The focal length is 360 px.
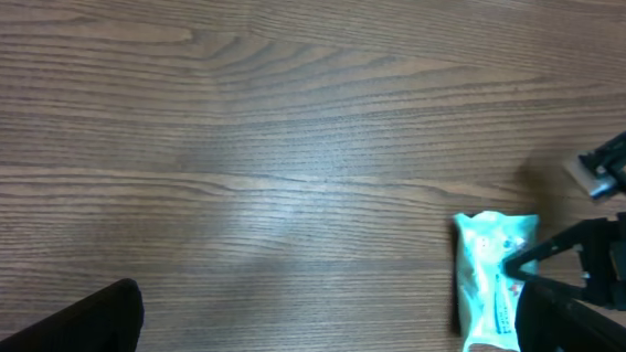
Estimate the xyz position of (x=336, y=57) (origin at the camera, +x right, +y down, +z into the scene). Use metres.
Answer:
(0.021, -0.108, 0.327)

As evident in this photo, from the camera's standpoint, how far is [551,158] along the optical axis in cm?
36.5

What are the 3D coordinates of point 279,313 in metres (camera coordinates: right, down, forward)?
(-0.027, 0.112, 0.292)

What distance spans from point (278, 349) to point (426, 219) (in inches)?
6.69

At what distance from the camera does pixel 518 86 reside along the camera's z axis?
367mm

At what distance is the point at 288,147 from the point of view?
0.308m

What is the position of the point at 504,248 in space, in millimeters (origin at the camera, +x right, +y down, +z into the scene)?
(179, 68, 329)

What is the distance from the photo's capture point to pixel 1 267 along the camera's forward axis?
0.843 ft

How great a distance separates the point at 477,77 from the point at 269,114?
215 mm

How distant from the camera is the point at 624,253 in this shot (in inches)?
9.72

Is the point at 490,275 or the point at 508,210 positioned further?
the point at 508,210

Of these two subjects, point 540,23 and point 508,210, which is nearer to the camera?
point 508,210

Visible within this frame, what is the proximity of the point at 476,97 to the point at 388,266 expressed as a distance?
0.626 feet

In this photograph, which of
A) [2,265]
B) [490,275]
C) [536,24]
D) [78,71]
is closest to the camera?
[2,265]

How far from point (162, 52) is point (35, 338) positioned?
0.275m

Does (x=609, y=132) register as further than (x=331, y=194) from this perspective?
Yes

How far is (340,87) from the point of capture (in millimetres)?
324

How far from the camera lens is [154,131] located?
28.7 centimetres

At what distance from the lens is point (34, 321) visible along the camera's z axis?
0.257 m

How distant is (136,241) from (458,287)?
10.86 inches

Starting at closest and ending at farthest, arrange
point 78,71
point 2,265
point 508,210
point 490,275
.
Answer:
1. point 2,265
2. point 78,71
3. point 490,275
4. point 508,210

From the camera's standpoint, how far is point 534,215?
0.347 meters

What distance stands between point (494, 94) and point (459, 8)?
96 millimetres
